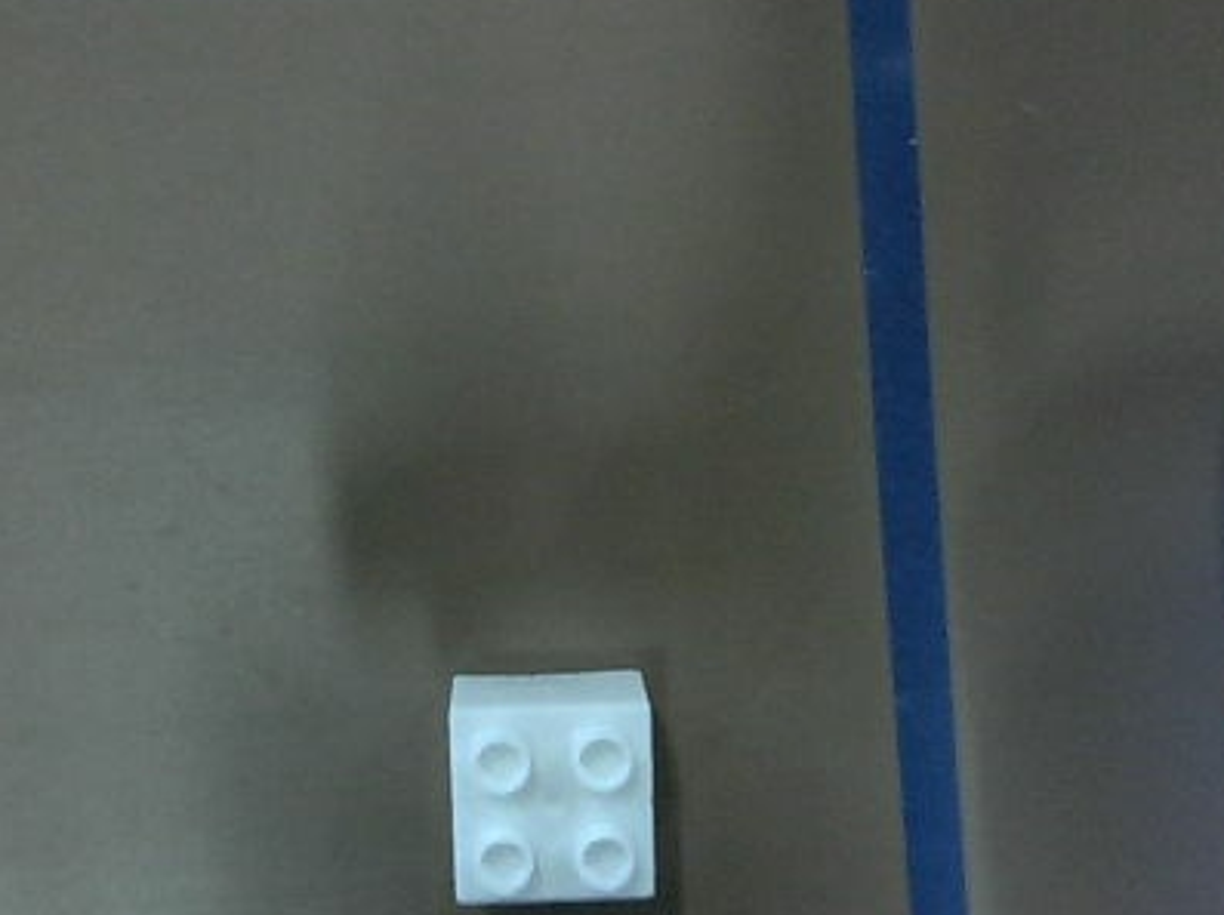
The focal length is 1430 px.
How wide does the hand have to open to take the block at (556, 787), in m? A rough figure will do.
Around 0.03 m across.
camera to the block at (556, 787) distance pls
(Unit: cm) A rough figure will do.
Approximately 23 cm.
